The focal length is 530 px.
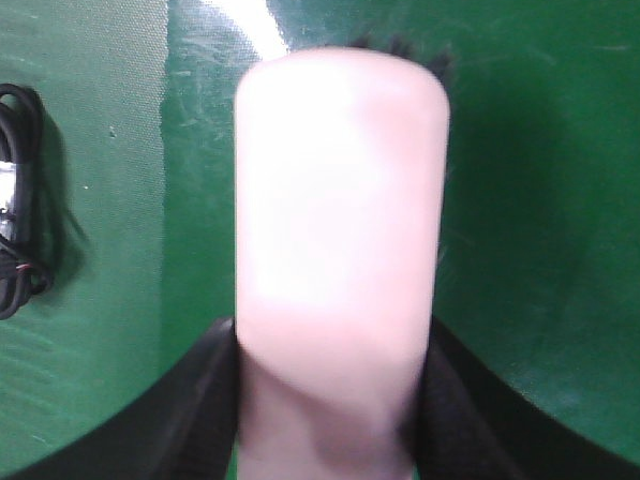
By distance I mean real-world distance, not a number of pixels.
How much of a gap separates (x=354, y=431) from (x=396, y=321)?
0.031 m

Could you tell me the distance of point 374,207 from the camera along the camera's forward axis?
9.9 centimetres

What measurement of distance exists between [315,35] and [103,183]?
0.117m

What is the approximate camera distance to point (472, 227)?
0.212 meters

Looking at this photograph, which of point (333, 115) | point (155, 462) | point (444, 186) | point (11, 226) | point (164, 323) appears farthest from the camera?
point (164, 323)

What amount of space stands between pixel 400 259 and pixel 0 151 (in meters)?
0.196

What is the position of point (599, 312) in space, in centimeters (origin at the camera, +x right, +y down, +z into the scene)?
(11.1, 2.9, 21.2)

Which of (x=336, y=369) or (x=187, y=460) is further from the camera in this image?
(x=336, y=369)

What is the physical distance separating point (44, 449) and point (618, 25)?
1.113 ft

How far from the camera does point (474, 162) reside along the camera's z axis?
0.204 meters

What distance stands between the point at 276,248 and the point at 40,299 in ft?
0.704

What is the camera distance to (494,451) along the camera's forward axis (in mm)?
75

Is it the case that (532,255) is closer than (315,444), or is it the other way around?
(315,444)

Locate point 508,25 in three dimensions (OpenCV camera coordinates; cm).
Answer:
(6.7, -7.7, 18.7)

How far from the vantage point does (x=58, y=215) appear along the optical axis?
25.2 cm

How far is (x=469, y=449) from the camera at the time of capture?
81mm

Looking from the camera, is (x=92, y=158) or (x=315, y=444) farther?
(x=92, y=158)

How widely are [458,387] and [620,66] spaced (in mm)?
149

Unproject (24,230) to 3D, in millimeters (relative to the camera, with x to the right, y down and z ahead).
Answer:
(-129, -4, 234)

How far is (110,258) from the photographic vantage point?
9.96 inches

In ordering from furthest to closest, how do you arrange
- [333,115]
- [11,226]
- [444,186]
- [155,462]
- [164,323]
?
[164,323] > [11,226] > [444,186] > [333,115] > [155,462]

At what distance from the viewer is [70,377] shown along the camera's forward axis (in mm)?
281

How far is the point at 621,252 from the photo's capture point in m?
0.203
